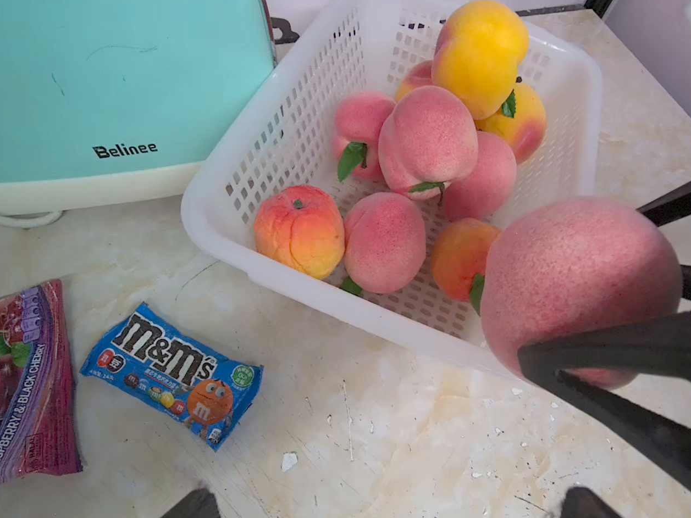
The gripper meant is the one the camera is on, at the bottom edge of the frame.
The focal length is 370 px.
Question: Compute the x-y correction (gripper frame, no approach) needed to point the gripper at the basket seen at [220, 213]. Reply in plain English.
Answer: Move 11.0 centimetres to the left and 2.7 centimetres up.

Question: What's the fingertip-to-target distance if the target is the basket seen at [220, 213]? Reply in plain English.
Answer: About 21.5 centimetres straight-line.

